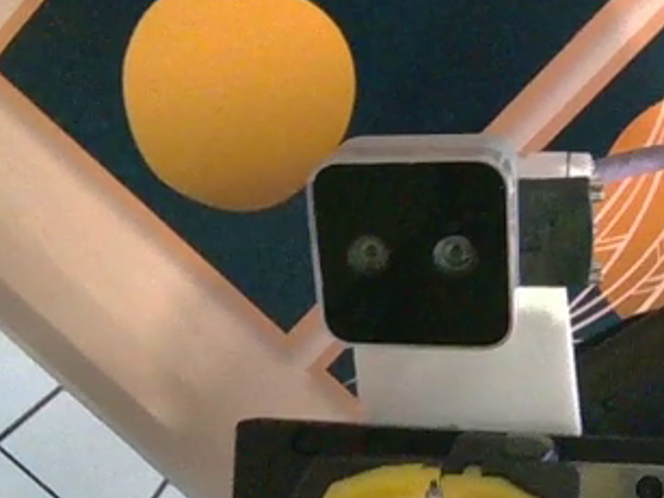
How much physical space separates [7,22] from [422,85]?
0.319 m

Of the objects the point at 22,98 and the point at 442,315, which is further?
the point at 22,98

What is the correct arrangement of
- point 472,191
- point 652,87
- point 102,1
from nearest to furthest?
point 472,191, point 652,87, point 102,1

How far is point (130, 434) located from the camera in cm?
67.8

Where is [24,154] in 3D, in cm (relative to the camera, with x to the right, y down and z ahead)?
(-23.8, -7.4, 69.1)

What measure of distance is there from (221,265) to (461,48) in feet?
0.825

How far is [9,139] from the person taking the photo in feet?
2.264

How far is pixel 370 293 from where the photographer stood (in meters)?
0.177

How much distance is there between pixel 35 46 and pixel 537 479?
2.013 ft

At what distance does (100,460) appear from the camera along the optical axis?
1.957 feet

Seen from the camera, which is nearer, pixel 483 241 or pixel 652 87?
pixel 483 241

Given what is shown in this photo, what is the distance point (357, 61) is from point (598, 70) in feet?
0.588

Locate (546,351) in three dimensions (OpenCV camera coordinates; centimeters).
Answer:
(4.6, 2.2, 18.1)

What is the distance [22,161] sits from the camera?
0.693 meters

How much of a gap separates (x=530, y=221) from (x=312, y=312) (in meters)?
0.520

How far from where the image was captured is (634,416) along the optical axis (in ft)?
0.793

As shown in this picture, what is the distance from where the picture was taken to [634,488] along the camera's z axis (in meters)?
0.179

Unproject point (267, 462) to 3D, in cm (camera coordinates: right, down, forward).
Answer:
(-1.4, 4.7, 19.0)

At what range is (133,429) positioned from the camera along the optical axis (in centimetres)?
69.1

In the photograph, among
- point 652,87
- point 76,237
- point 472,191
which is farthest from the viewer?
point 76,237

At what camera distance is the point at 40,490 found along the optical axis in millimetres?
537

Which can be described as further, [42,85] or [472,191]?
[42,85]

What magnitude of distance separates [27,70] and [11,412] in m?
0.265
